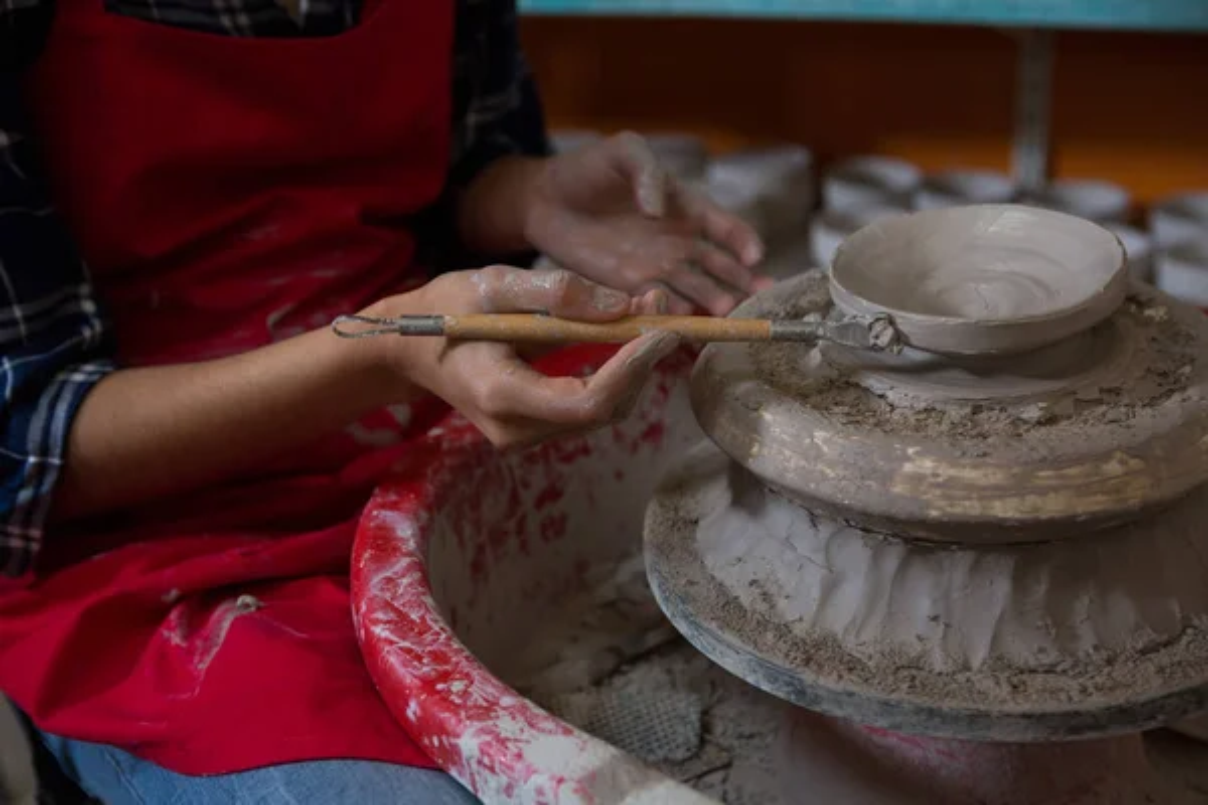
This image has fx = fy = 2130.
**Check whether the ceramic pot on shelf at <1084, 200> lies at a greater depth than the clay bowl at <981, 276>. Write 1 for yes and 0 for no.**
1

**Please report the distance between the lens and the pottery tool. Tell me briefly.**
Maybe 29.5 inches.

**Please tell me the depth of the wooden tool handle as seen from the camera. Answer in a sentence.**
The wooden tool handle sits about 29.4 inches away.

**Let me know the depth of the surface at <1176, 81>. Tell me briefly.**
Maybe 61.7 inches.

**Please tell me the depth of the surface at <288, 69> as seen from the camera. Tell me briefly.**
35.5 inches from the camera.

